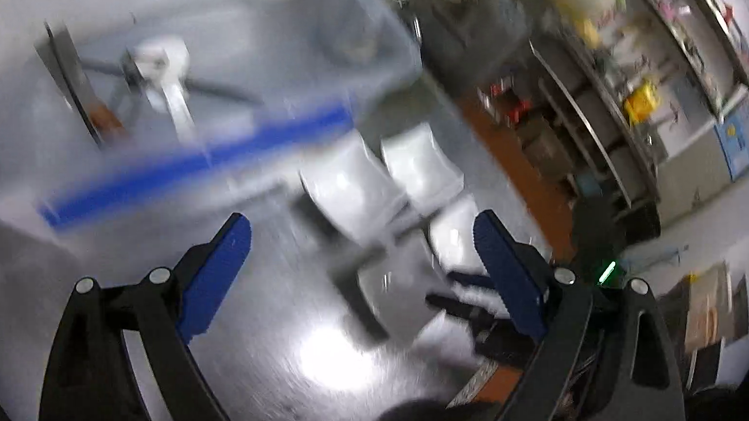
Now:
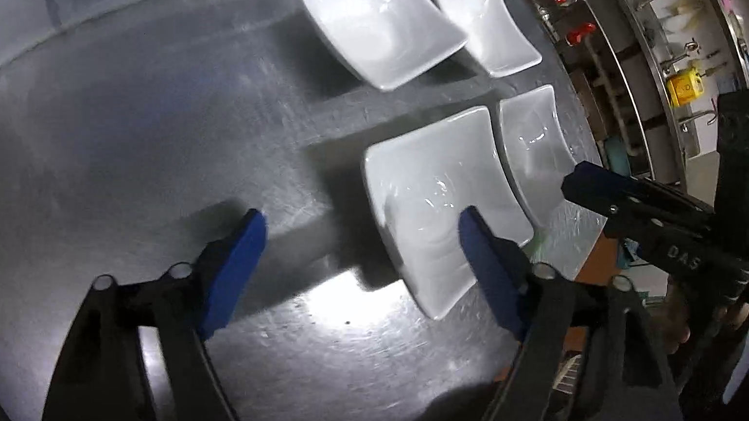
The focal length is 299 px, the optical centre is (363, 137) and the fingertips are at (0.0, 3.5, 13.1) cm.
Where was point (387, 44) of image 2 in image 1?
[360, 204]
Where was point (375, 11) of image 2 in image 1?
[350, 185]
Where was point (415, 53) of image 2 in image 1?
[376, 207]
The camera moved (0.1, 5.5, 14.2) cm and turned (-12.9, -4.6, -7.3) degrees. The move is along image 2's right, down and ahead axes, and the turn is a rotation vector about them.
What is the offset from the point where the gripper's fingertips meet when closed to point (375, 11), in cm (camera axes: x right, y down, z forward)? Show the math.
Match in image 1: (350, 185)
Lens distortion: small
With the camera's turn undone = (350, 185) rotated by (12.9, 4.6, 7.3) degrees = (372, 117)
Parallax in y = 117 - 11 = 106 px
Pixels from centre = 117 - 137 = -20 px
Depth = (focal length * move down - pixels from centre * move ahead) / parallax = (299 * 5.5 - (-20) * 14.2) / 106 = (1644.5 - (-284)) / 106 = 1928.5 / 106 = 18.2 cm
Right of the camera ≈ 0.8 cm
Down from the camera ≈ -8.1 cm
Offset = (right, down, depth) - fingertips = (0.8, -8.1, 18.2) - (0.0, 3.5, 13.1) = (0.8, -11.6, 5.1) cm
Would the fingertips close on that exact spot? no
